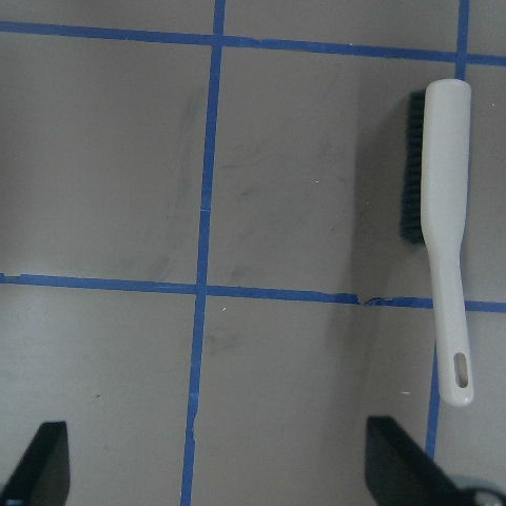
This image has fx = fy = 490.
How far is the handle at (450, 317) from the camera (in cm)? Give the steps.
Physical size ≈ 12.6 cm
Opposite edges: (445, 254), (458, 406)
Size in the image = √((458 - 445)² + (406 - 254)²) = 153 px
Depth = focal length · physical size / size in the image = 490 · 12.6 / 153 = 40.4 cm
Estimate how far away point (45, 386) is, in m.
0.474
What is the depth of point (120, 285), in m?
0.472
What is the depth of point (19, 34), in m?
0.462
